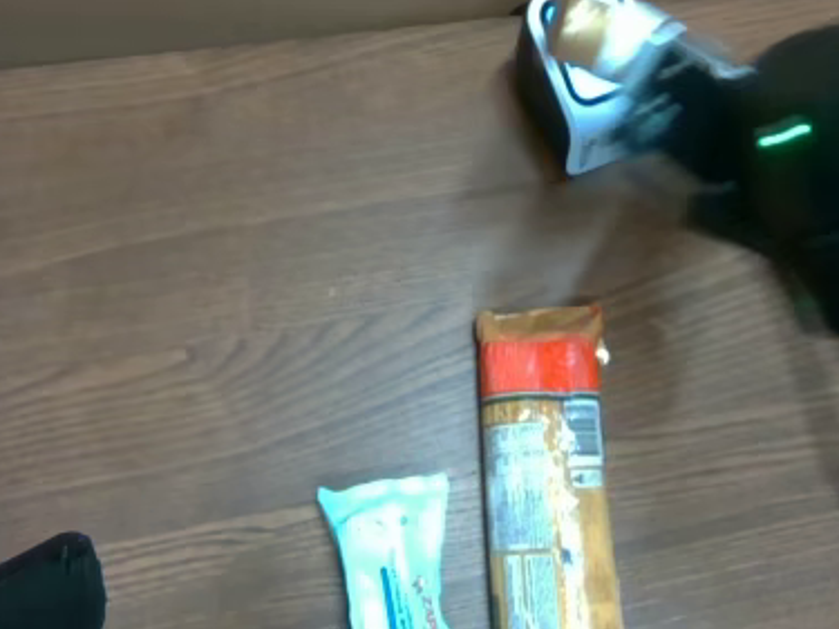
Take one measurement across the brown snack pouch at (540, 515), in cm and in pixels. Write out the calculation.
Actual size ~ 7.7 cm
Opposite edges: (488, 519), (606, 511)
Size in the image = sqrt((606 - 488)**2 + (519 - 511)**2) = 118 px
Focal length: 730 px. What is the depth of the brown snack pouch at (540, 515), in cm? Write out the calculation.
Distance from the camera = focal length * actual size / size in the image = 730 * 7.7 / 118 = 47.6 cm
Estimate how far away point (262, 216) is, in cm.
55.4
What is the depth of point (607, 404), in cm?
53.5
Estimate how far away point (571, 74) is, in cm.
54.1
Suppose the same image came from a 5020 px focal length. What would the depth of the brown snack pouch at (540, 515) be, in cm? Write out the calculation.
Distance from the camera = focal length * actual size / size in the image = 5020 * 7.7 / 118 = 327.6 cm
